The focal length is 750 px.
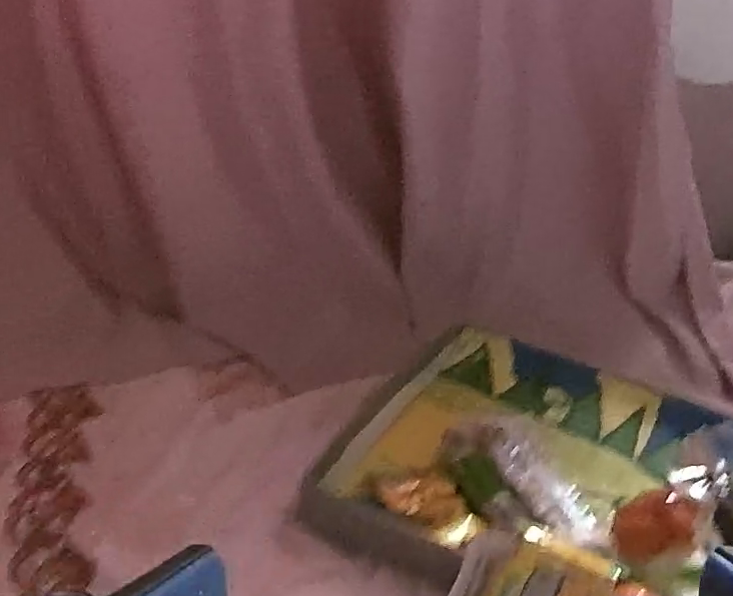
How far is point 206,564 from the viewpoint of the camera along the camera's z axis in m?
0.13

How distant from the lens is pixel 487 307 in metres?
0.70

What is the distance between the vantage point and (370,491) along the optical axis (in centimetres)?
44.8

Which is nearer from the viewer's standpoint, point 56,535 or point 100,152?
point 56,535

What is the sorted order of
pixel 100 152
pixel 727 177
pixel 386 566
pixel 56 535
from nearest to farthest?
pixel 56 535 < pixel 386 566 < pixel 100 152 < pixel 727 177

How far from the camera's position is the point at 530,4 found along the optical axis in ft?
2.05

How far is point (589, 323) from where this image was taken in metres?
0.68

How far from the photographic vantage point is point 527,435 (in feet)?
1.53

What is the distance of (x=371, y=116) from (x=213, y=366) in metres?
0.24

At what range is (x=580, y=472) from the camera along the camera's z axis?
493 mm

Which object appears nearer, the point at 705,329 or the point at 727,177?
the point at 705,329

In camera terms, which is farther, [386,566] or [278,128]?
[278,128]

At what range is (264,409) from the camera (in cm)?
50.9

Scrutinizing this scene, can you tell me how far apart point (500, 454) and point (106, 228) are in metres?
0.34

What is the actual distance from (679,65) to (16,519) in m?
0.76

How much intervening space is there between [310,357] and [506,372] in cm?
15.7

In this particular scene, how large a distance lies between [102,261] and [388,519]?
326 millimetres

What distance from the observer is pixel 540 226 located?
0.69 meters

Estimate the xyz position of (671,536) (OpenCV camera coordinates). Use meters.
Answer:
(0.169, 0.132, 0.375)

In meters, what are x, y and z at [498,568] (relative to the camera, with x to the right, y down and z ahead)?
(0.064, 0.135, 0.352)

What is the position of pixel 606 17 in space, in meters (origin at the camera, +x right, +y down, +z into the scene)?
(0.202, -0.250, 0.597)

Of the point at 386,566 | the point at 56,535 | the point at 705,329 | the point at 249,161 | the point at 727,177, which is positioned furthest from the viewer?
the point at 727,177

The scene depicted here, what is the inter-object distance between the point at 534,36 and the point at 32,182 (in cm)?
44.5
